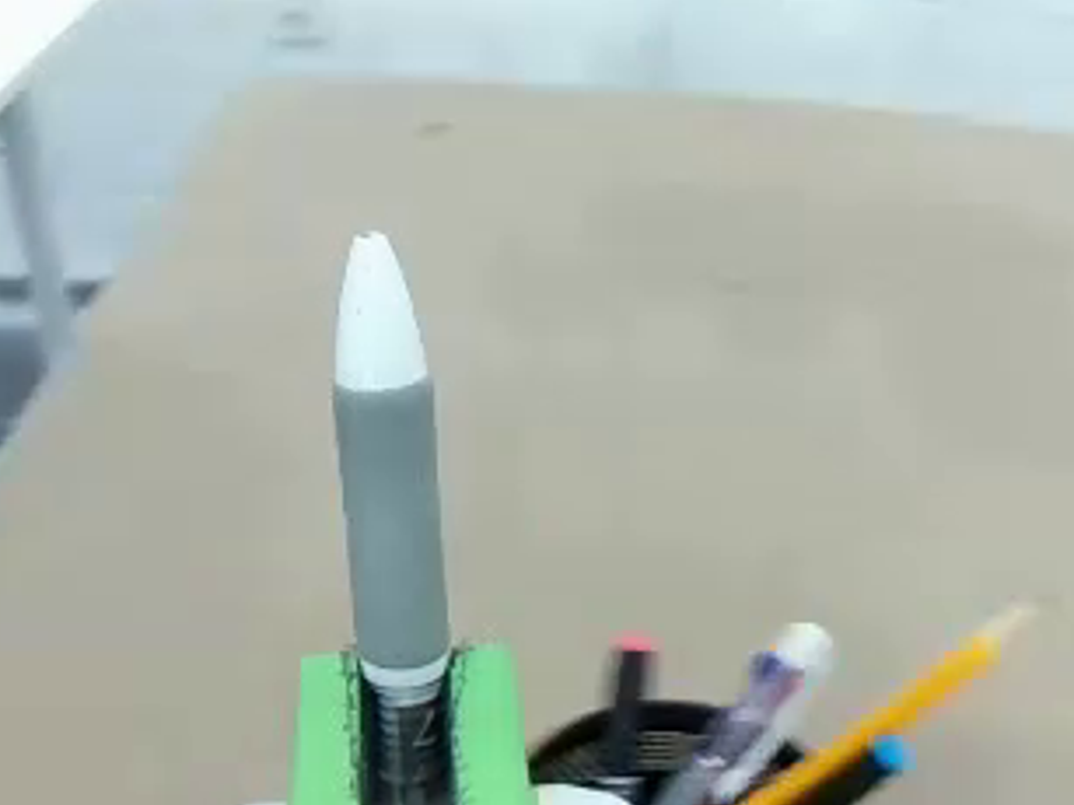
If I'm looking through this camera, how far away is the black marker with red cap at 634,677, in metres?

Close to 0.287 m.

